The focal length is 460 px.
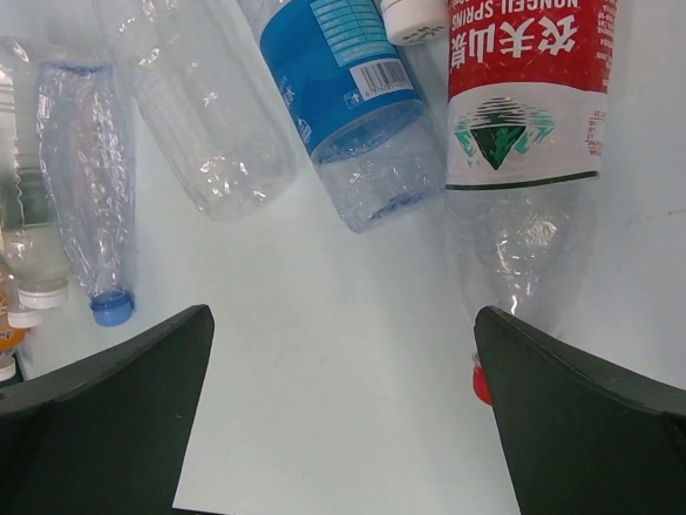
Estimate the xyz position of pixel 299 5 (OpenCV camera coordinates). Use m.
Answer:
(-0.020, -0.115, 0.209)

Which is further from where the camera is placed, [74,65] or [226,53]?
[74,65]

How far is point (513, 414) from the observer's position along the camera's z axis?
0.12 meters

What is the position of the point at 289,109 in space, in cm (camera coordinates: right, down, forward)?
(-2.7, -7.3, 22.8)

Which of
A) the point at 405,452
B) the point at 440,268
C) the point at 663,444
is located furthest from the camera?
the point at 405,452

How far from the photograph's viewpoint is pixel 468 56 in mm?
174

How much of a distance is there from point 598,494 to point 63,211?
0.42 metres

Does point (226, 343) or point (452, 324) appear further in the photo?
point (226, 343)

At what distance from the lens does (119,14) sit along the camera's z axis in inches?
12.04

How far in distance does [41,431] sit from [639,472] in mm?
88

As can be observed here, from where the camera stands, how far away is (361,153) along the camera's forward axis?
0.21 meters

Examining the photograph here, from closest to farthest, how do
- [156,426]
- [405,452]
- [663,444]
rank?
[663,444] → [156,426] → [405,452]

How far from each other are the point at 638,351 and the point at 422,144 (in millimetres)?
141

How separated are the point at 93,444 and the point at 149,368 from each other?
23mm

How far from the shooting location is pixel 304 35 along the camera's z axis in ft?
0.69

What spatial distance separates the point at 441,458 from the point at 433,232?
0.14 meters

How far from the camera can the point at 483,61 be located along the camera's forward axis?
16.9 cm

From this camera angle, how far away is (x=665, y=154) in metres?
0.19

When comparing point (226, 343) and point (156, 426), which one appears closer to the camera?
point (156, 426)

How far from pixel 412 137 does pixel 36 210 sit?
326mm

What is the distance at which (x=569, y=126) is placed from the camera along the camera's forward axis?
0.540 ft

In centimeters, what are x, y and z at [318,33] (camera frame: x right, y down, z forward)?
(-1.1, -10.1, 20.6)

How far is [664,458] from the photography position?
60 millimetres
